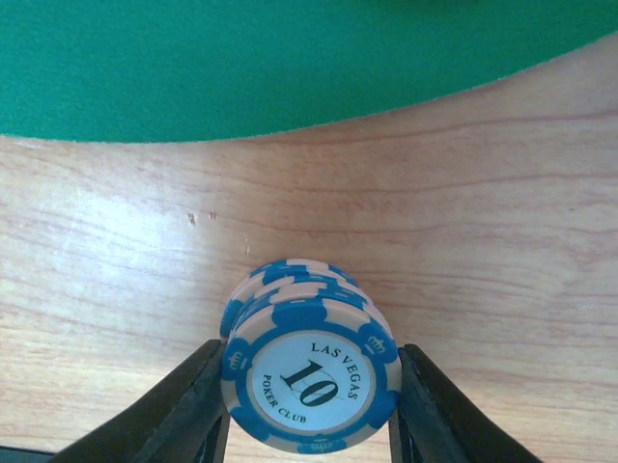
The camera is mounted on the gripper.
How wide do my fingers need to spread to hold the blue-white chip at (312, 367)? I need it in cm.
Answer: 3.9 cm
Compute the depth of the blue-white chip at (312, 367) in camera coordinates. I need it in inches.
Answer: 3.1 in
